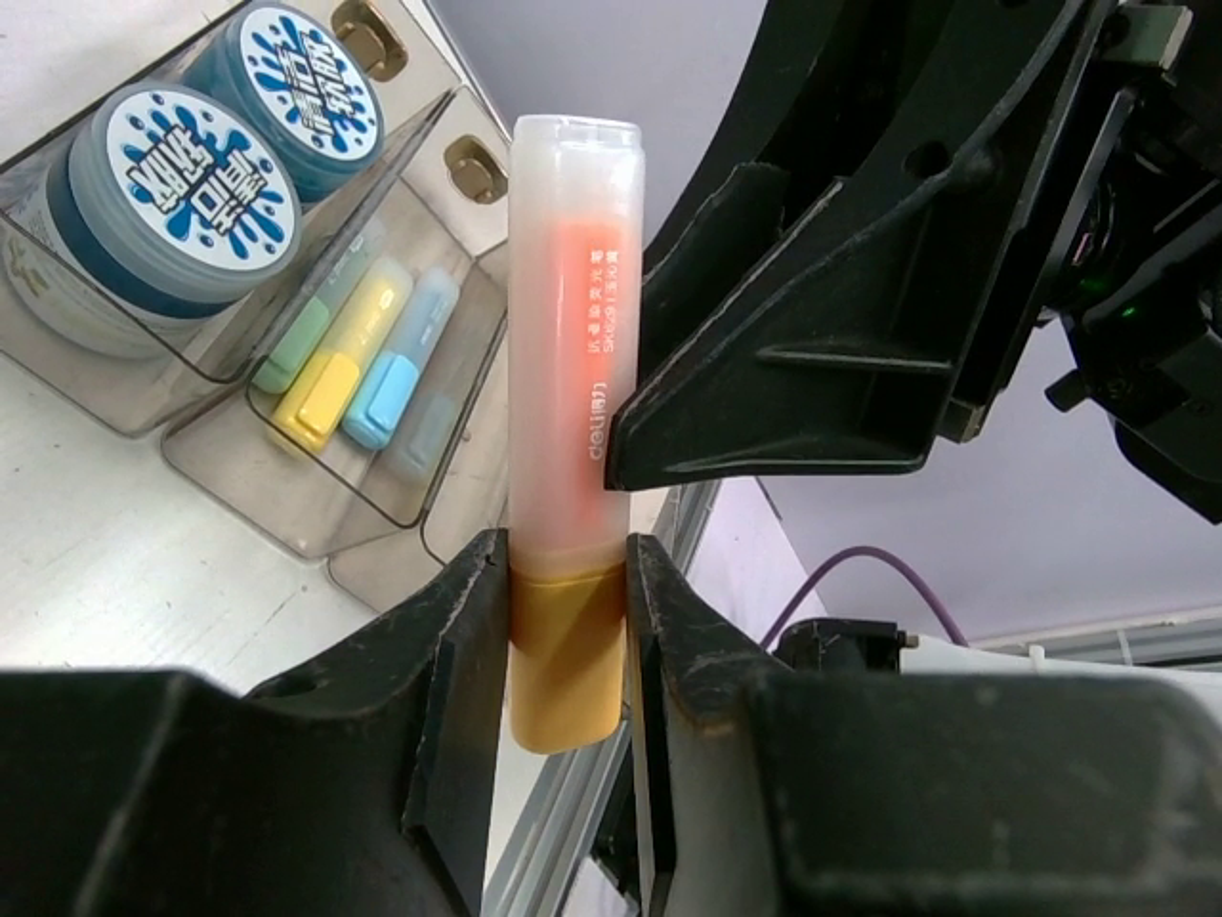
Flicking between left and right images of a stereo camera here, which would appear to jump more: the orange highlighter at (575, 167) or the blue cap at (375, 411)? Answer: the orange highlighter
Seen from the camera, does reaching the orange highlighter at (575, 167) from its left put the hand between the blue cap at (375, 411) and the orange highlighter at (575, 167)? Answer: yes
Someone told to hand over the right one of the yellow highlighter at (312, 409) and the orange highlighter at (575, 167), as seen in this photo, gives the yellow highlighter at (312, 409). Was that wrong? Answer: yes
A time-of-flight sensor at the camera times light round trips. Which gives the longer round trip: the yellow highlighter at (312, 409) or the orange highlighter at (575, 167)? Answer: the yellow highlighter
